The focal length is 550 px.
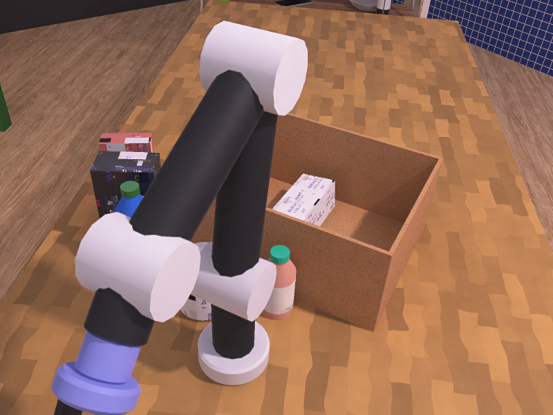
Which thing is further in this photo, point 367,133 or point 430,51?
point 430,51

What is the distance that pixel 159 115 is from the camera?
1.416 m

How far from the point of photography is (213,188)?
0.549m

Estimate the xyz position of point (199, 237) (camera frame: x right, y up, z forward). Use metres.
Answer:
(-0.137, -0.054, 0.972)

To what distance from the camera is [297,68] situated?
0.585 m

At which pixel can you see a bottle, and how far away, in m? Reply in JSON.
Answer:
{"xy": [283, 285], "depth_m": 0.850}

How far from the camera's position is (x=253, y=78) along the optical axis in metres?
0.554

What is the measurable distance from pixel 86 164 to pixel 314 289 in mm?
1643

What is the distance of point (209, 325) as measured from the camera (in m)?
0.841

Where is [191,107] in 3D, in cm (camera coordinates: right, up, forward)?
(-22.8, 26.6, 145.6)

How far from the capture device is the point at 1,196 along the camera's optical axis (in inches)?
82.02

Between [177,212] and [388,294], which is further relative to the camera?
[388,294]

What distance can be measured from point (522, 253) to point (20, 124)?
7.344ft

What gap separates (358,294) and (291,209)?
0.760 feet

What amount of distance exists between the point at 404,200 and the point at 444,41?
1.061 m

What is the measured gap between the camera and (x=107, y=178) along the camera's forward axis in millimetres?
929

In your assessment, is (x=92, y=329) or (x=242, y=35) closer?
(x=92, y=329)

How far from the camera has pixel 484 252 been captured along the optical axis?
1.056 metres
